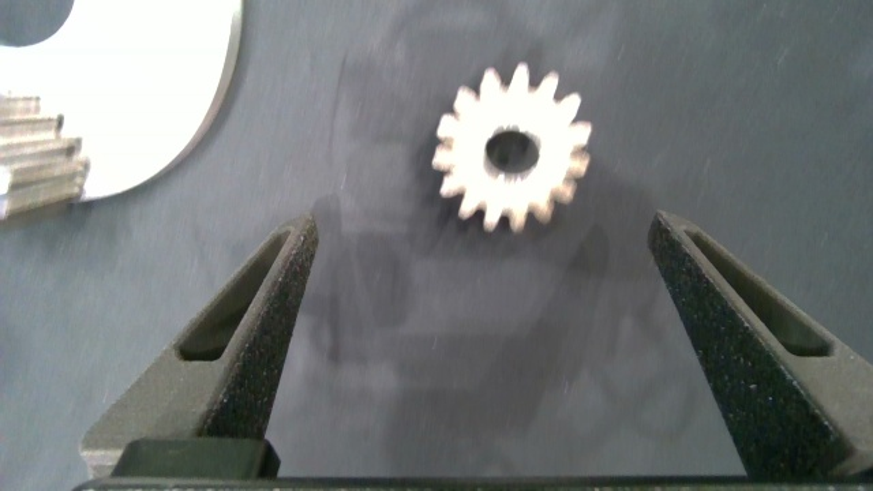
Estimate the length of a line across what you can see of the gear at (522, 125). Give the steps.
Real span: about 3.9 cm
Edge pixels: (481, 208), (549, 74)
Apparent span = sqrt((549 - 481)^2 + (208 - 74)^2) = 150 px
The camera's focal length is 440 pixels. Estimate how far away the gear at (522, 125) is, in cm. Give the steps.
Distance = focal length * real span / apparent span = 440 * 3.9 / 150 = 11.4 cm
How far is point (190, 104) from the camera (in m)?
0.136
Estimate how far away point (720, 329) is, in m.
0.092
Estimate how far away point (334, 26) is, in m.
0.133
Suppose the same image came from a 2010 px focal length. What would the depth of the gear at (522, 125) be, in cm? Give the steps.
Distance = focal length * real span / apparent span = 2010 * 3.9 / 150 = 52.3 cm
